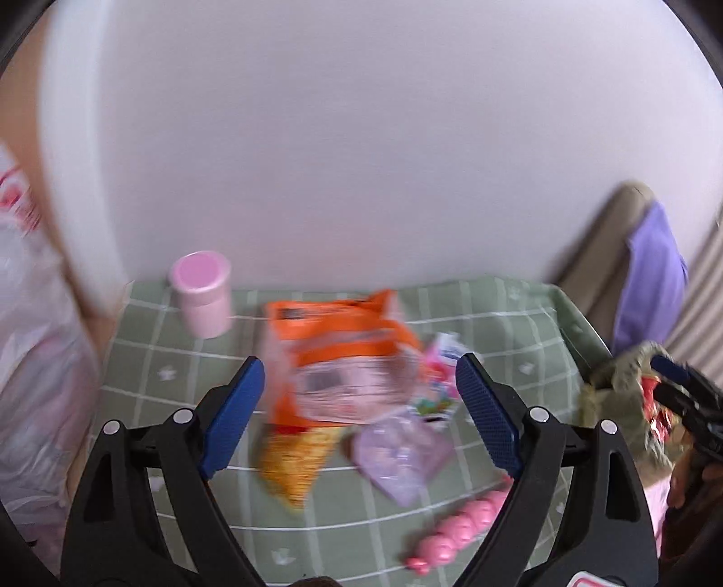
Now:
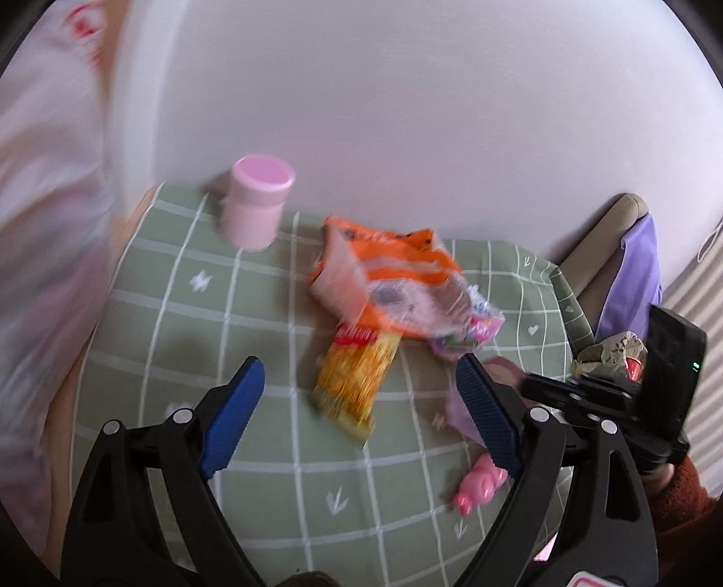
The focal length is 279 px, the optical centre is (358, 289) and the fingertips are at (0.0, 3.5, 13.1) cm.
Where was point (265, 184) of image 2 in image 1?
[198, 288]
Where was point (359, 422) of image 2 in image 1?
[294, 502]
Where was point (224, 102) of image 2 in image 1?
[155, 207]
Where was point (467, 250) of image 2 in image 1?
[440, 296]
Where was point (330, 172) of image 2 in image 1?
[270, 250]
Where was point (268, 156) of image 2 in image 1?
[203, 253]
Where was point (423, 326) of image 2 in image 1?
[358, 412]
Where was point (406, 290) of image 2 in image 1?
[347, 371]
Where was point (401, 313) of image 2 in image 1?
[336, 398]
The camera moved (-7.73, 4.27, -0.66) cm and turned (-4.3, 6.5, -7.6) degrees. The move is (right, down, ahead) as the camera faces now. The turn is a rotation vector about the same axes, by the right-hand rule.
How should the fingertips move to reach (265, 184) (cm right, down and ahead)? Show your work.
Same point in image 1: (198, 288)
Lens distortion: too large to triangulate
Depth by eye ~ 18.6 cm
Right of the camera ~ -6.8 cm
Down from the camera ~ -7.8 cm
From the fingertips = (right, down, depth) - fingertips = (-6.8, -7.8, 18.6) - (0.0, 3.5, 13.1) = (-6.8, -11.3, 5.5) cm
Between the fingers? no
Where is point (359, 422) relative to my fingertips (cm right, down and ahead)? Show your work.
Same point in image 1: (294, 502)
Lens distortion: too large to triangulate
Depth by eye ~ 14.9 cm
Right of the camera ~ 0.1 cm
Down from the camera ~ 7.7 cm
From the fingertips = (right, down, depth) - fingertips = (0.1, 7.7, 14.9) - (0.0, 3.5, 13.1) = (0.1, 4.2, 1.8) cm
Between the fingers? no
